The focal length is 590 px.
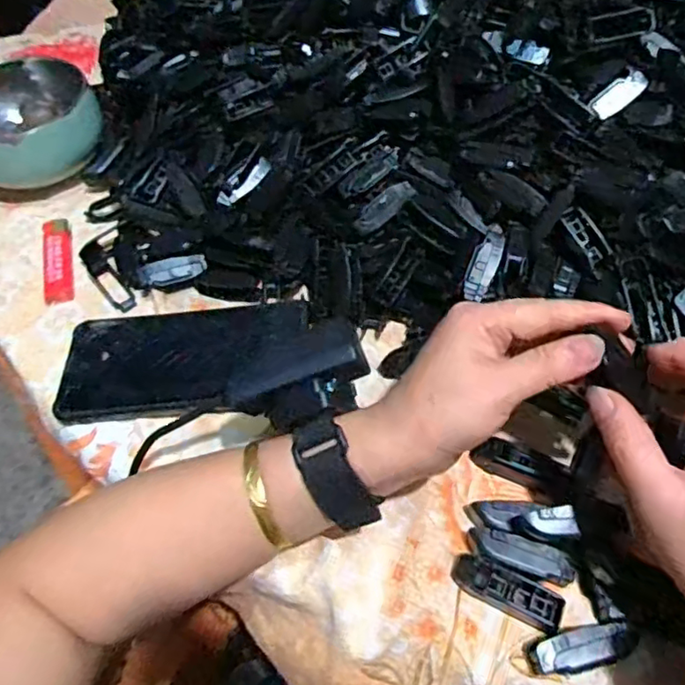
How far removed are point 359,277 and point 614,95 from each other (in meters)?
0.212

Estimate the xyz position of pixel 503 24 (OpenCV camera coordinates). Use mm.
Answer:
(113, -223, 403)

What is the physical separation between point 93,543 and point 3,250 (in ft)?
0.939

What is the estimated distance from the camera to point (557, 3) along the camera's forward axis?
403mm

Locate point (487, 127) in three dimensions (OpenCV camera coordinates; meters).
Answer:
(0.097, -0.145, 0.390)

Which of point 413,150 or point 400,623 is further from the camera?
point 413,150

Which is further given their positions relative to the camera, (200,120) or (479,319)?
(200,120)

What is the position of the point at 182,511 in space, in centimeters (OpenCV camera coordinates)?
(-8.4, 8.8, 31.8)

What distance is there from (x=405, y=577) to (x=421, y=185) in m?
0.254

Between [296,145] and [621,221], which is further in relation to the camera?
[296,145]

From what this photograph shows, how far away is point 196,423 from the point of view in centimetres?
37.6

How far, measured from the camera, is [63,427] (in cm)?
38.6

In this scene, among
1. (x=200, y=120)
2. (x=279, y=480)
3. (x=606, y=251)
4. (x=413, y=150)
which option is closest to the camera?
(x=279, y=480)

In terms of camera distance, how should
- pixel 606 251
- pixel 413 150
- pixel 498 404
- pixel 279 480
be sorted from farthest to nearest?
1. pixel 413 150
2. pixel 606 251
3. pixel 279 480
4. pixel 498 404

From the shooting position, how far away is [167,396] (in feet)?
1.272

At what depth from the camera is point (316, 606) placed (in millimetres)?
327

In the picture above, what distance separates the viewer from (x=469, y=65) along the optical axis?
0.392 m

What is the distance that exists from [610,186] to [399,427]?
23.1cm

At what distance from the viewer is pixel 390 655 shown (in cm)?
31.9

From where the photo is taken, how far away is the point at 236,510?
32.0cm

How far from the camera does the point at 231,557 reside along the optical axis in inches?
12.39

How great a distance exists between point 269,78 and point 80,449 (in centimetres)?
31.1

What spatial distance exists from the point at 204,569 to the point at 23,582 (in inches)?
3.37
